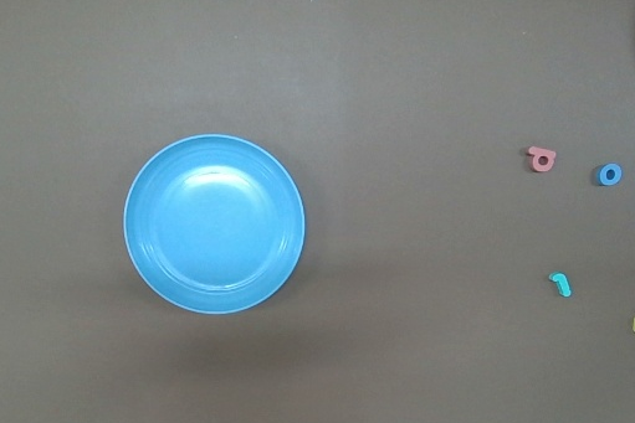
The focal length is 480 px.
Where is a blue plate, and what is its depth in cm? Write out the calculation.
Position in the image: (213, 215)
Opposite edges: (124, 224), (303, 224)
Size in pixels = 303 - 124 = 179 px
Actual size ~ 19.6 cm
Depth = focal length * actual size / size in pixels = 480 * 19.6 / 179 = 52.6 cm
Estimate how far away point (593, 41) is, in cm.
51.9
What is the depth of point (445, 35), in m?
0.515
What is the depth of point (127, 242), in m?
0.526
